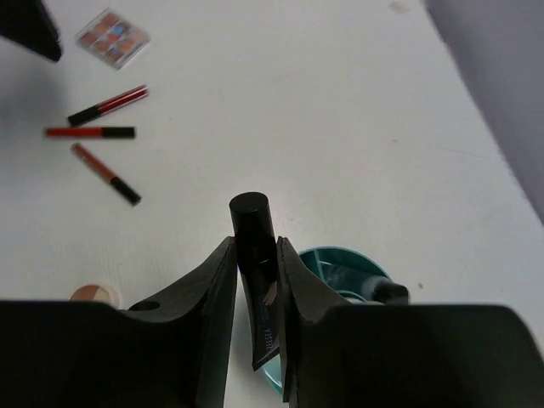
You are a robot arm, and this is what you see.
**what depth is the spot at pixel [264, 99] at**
Maybe 47.0 centimetres.

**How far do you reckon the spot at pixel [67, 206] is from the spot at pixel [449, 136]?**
Close to 53.4 centimetres.

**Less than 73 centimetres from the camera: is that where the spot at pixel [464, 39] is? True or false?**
True

